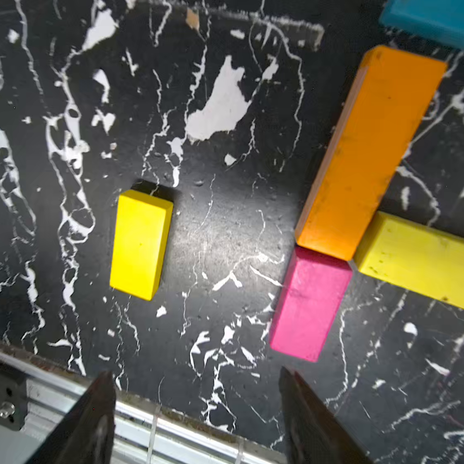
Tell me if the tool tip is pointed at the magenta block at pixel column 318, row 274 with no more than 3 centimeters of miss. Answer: nope
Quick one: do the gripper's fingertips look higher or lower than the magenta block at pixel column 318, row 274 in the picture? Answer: lower
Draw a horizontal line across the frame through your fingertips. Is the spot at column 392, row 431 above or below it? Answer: below
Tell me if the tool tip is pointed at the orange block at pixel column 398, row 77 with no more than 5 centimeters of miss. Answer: nope
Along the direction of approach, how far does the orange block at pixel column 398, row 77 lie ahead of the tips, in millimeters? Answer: 67 millimeters
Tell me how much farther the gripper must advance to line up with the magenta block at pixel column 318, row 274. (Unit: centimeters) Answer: 6.1 centimeters
